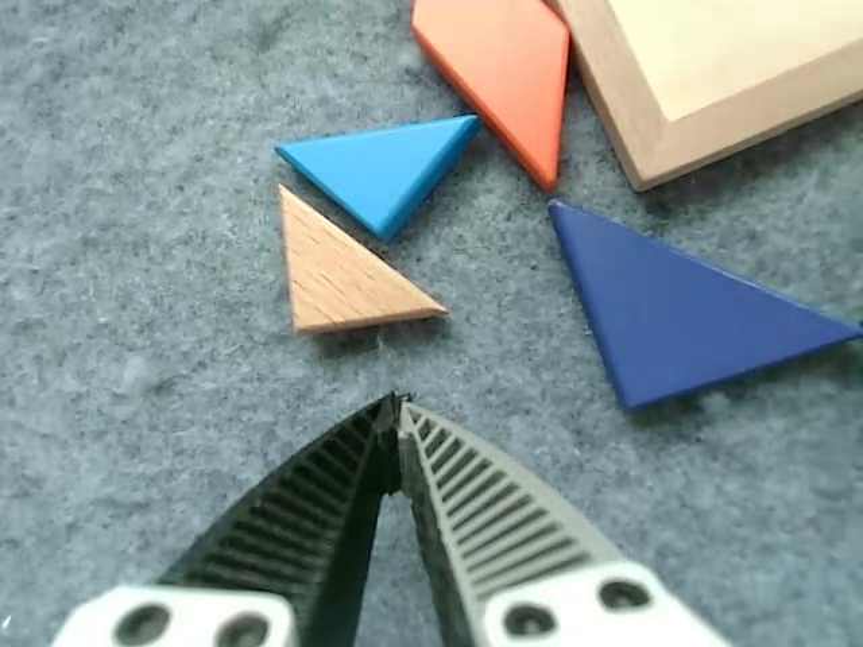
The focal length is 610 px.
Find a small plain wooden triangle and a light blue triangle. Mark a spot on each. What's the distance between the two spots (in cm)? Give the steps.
Small plain wooden triangle: at (336, 268), depth ≈ 13.4 cm
Light blue triangle: at (380, 169), depth ≈ 13.5 cm
Offset across the image ≈ 2.4 cm
Depth offset = 13.5 - 13.4 = 0.1 cm
Total distance = sqrt(offset across the image^2 + depth offset^2) = sqrt(2.4^2 + 0.1^2) = 2.4 cm
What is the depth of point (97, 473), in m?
0.150
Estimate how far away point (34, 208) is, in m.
0.159
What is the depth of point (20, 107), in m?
0.163
